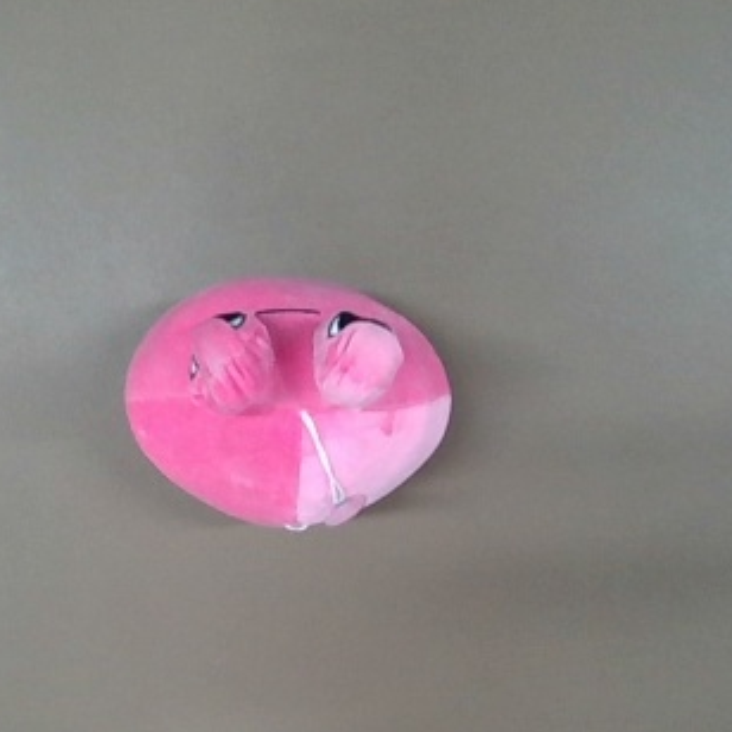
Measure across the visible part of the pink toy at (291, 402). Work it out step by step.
True size: about 17.5 cm
Edge pixels: (151, 332), (418, 466)
Size in pixels = sqrt((418 - 151)^2 + (466 - 332)^2) = 299 px
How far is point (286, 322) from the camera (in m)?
0.478
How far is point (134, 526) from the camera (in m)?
0.643
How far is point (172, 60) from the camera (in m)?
0.590
